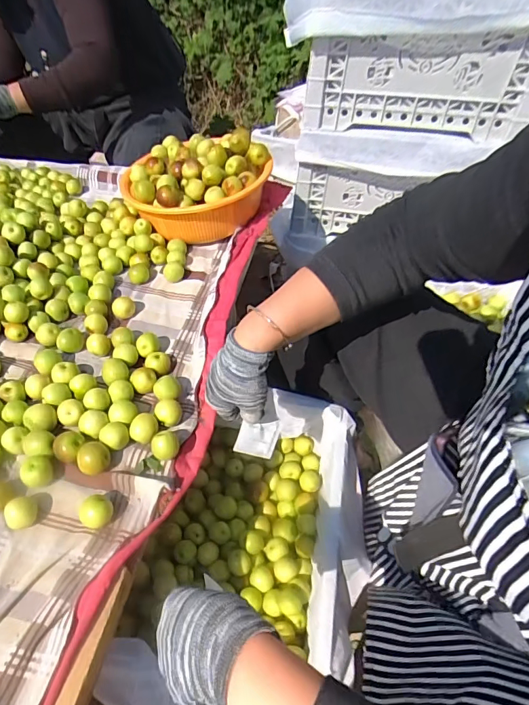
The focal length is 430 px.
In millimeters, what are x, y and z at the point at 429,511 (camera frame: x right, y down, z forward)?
(159, 160, 438)

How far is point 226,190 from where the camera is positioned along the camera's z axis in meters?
0.683

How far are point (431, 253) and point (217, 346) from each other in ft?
0.937

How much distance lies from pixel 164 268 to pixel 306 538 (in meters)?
0.473

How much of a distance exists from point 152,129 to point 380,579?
3.631 feet

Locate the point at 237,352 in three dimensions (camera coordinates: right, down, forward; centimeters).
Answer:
(-3.0, 0.3, 41.8)

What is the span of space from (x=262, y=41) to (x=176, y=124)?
94.5 cm

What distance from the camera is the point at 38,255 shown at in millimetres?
686

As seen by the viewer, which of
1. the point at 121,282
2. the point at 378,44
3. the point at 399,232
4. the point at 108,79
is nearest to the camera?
the point at 399,232

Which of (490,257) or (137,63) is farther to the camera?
(137,63)

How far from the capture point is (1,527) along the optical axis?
1.324ft

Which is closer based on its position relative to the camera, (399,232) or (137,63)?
(399,232)

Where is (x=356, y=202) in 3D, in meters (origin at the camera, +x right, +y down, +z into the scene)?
(0.192, -0.324, 0.996)

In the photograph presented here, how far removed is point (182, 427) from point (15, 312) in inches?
11.56

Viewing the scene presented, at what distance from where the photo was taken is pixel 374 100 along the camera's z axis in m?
0.851

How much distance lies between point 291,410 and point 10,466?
0.416 meters

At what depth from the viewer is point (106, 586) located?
0.356 meters

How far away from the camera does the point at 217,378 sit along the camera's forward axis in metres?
0.444

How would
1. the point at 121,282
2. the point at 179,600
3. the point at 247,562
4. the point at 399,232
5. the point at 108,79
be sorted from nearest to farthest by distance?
1. the point at 179,600
2. the point at 399,232
3. the point at 247,562
4. the point at 121,282
5. the point at 108,79

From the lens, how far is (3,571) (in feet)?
1.221

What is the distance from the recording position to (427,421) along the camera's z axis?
52.4 centimetres

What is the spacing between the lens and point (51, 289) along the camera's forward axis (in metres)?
0.608

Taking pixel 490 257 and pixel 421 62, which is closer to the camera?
pixel 490 257
